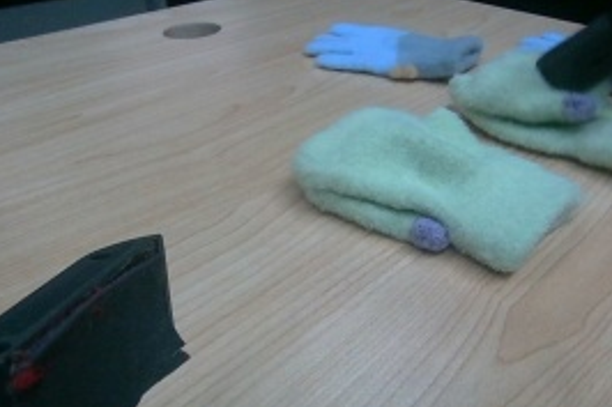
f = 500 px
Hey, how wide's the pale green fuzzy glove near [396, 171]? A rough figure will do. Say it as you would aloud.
Eleven centimetres

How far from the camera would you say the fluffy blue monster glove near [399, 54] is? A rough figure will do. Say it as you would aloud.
Thirty-five centimetres

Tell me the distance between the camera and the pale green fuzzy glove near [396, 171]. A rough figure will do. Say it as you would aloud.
Twenty-one centimetres

